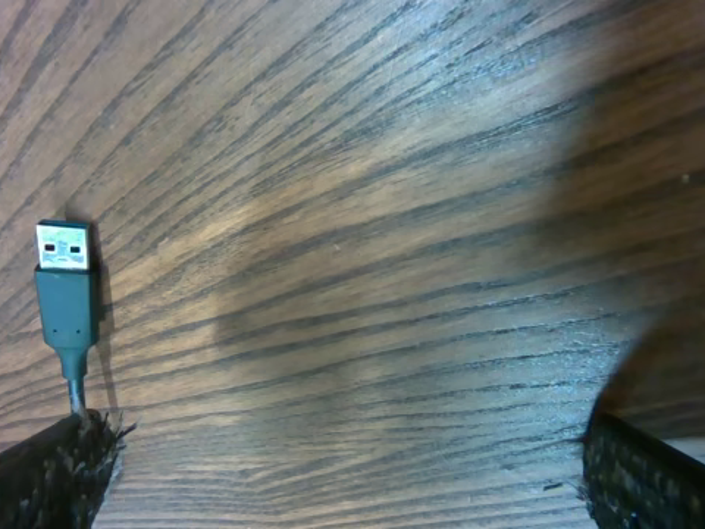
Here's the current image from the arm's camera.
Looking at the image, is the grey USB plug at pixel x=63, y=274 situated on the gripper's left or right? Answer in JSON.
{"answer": "left"}
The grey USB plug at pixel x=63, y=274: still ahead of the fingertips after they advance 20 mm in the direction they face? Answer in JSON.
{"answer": true}
